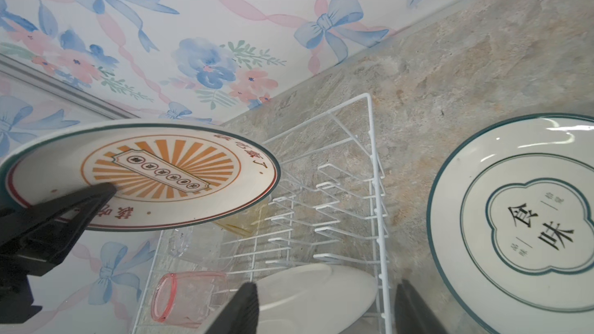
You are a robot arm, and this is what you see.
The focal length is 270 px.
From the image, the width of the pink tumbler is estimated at 8.6cm.
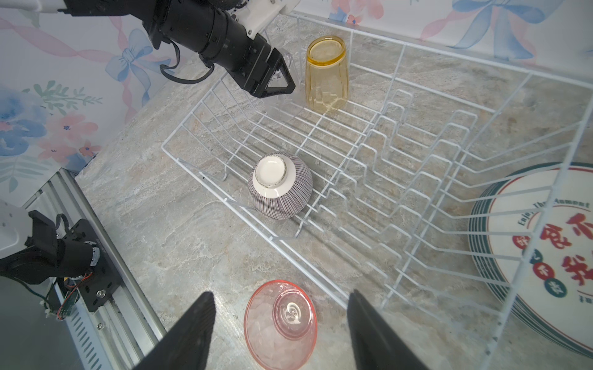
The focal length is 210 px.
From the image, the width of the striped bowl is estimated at 9.6cm.
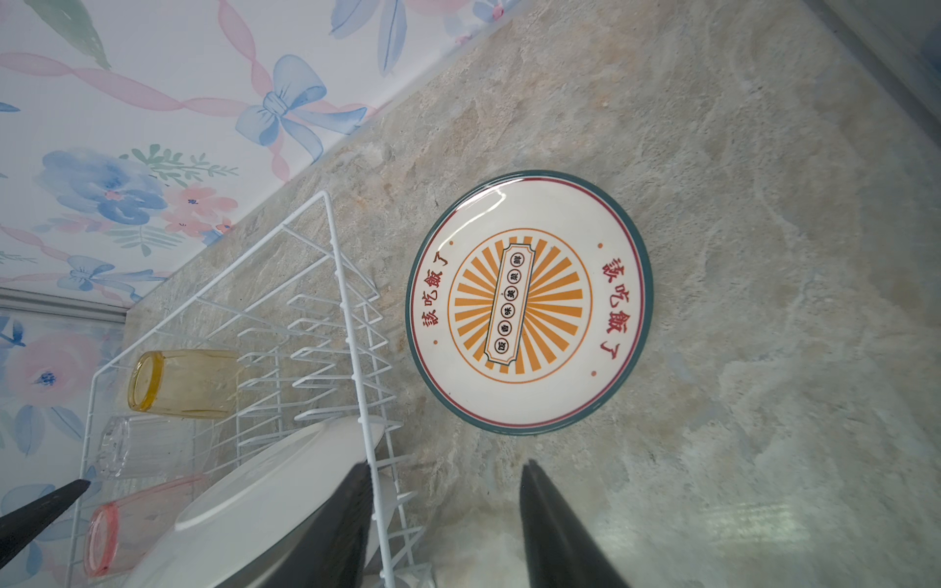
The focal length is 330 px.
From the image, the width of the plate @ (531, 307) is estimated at 19.5cm.
